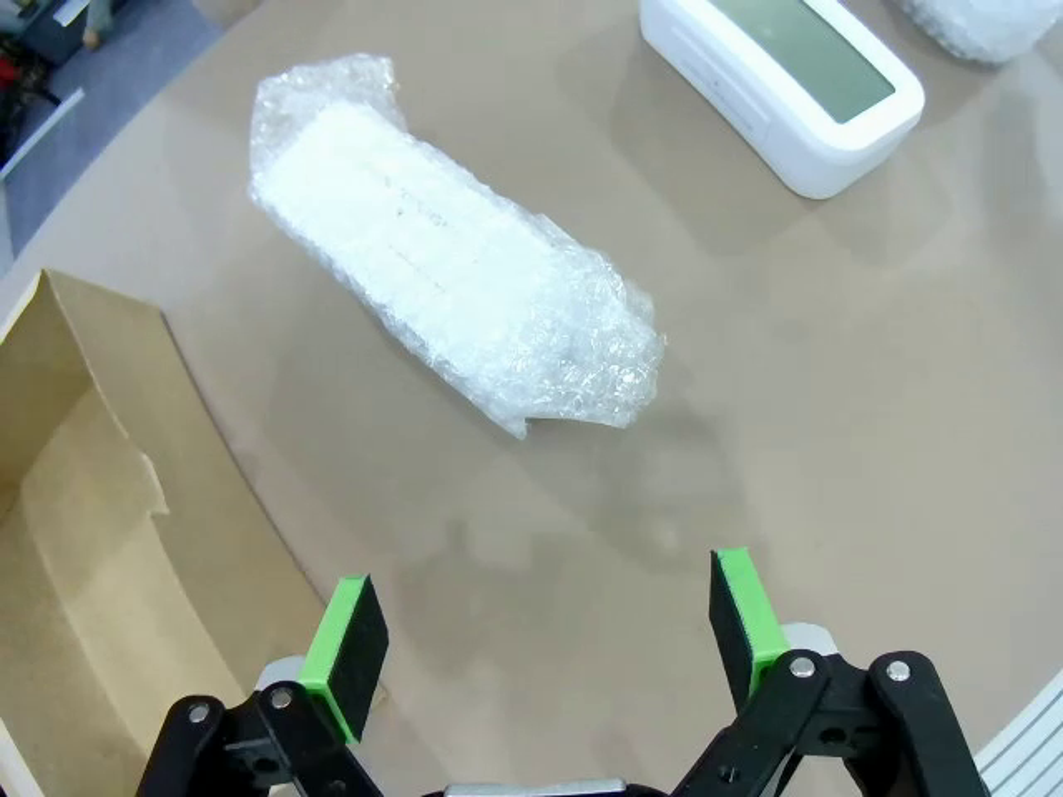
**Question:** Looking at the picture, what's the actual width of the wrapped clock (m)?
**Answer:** approx. 0.055 m

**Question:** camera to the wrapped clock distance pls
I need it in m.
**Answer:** approx. 0.183 m

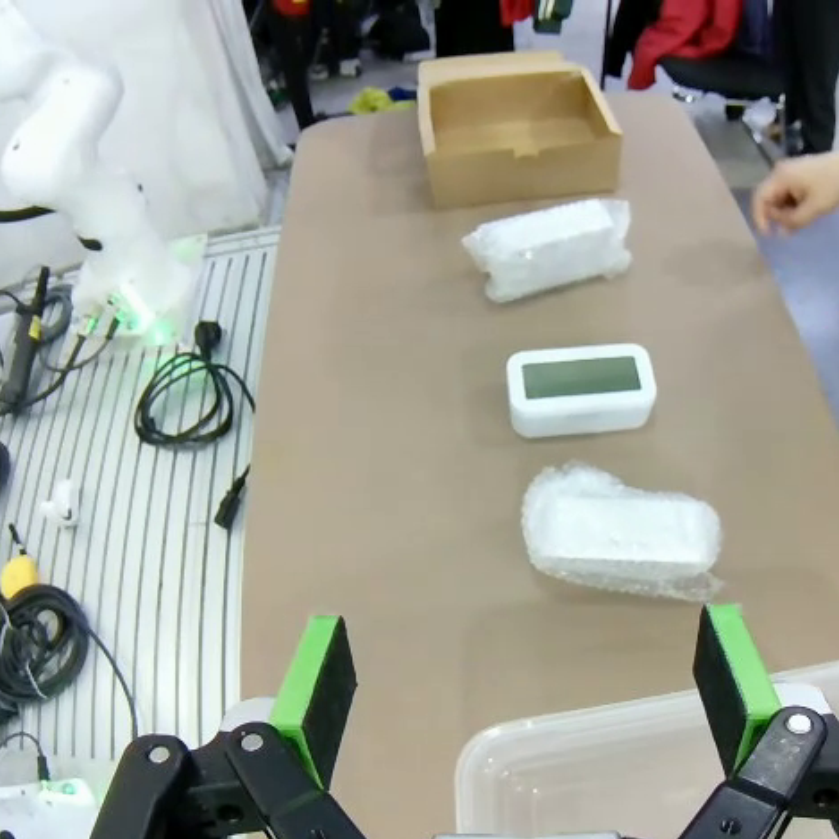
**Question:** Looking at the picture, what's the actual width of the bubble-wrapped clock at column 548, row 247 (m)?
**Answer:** approx. 0.085 m

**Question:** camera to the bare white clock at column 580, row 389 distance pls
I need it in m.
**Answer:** approx. 0.597 m

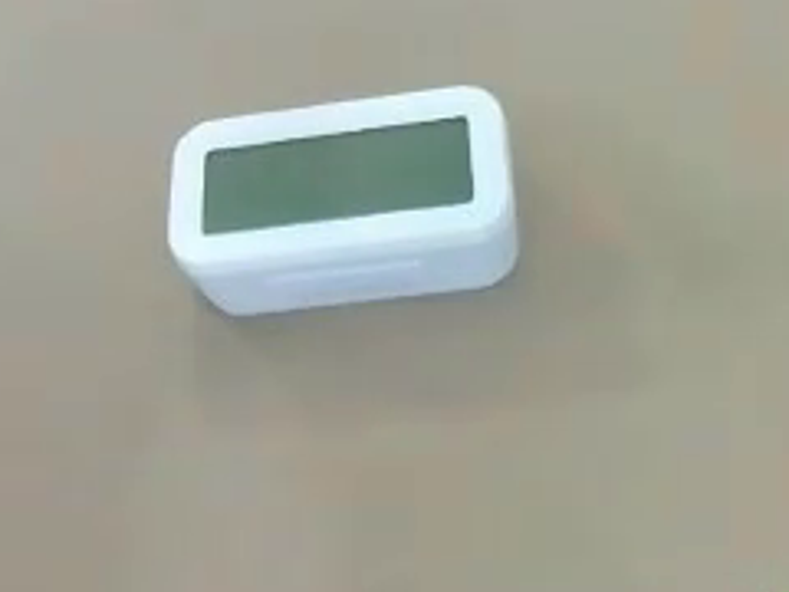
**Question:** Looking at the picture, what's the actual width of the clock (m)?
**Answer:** approx. 0.080 m

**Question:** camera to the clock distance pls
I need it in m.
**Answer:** approx. 0.461 m

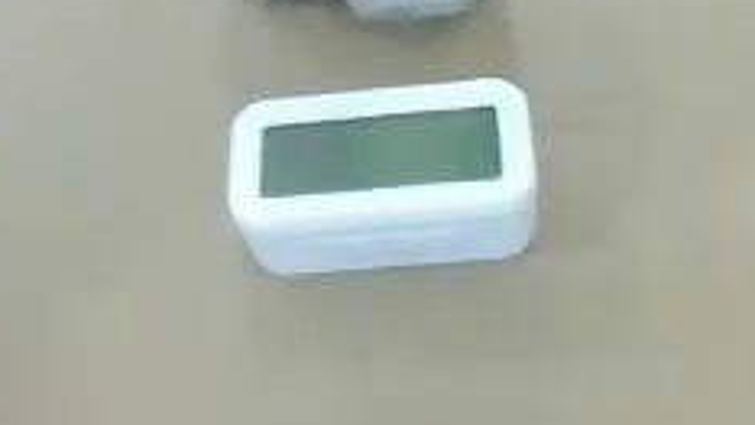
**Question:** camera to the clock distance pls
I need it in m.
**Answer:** approx. 0.515 m

